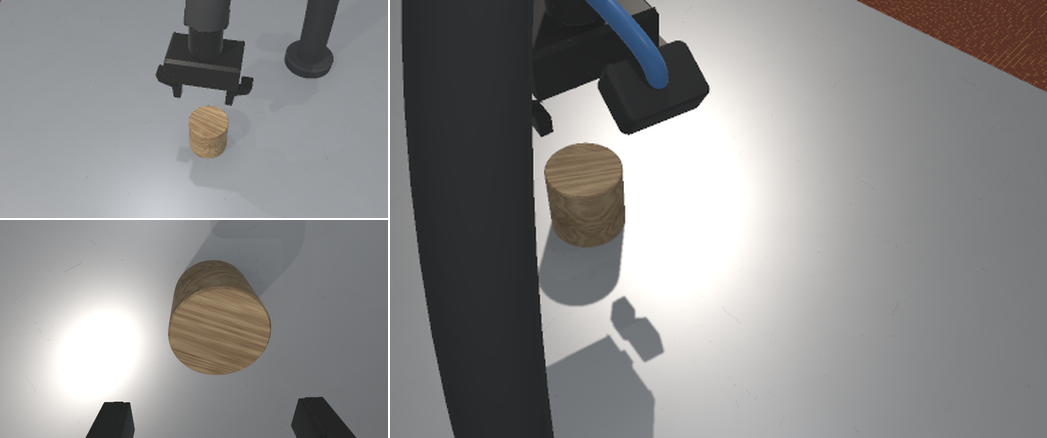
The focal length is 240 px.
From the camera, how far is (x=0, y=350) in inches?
8.51

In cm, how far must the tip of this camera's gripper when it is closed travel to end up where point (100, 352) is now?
15.9

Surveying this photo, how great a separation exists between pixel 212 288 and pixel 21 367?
210 mm

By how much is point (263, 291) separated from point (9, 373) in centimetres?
24.9

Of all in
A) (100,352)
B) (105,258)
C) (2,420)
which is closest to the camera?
(105,258)

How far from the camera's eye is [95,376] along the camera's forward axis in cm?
23.3

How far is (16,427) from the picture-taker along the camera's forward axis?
0.268 meters

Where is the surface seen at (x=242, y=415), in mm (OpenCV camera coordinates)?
(54, 97, 264)

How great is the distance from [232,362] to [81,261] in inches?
5.27

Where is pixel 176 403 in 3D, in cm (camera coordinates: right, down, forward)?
(-1.9, 8.0, 25.3)

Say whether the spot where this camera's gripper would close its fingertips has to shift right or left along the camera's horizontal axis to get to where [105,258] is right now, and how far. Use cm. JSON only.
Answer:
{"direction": "left", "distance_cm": 7.5}

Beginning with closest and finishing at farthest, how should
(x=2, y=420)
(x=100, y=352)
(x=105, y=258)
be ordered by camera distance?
(x=105, y=258), (x=100, y=352), (x=2, y=420)

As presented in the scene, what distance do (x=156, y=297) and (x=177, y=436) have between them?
0.177 meters

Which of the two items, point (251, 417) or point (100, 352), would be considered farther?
point (251, 417)

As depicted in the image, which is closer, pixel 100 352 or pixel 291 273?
pixel 291 273

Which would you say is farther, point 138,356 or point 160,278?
point 138,356

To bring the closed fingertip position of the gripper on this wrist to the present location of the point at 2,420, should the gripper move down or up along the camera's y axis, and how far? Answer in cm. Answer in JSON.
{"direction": "down", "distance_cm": 6.9}

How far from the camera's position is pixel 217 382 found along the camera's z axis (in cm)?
23.9

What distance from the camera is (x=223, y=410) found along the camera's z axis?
0.259 meters

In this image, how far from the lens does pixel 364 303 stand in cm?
19.9

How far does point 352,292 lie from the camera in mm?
194

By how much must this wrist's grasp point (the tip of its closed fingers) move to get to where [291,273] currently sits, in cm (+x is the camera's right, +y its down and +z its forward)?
(6.8, -7.7, 9.3)

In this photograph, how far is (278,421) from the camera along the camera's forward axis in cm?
27.0

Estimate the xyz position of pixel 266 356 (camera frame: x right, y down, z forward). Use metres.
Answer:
(0.069, 0.026, 0.224)

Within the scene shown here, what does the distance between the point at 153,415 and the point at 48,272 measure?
0.174 m

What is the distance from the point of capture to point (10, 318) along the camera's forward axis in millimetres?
200

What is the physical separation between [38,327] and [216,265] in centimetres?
16.2
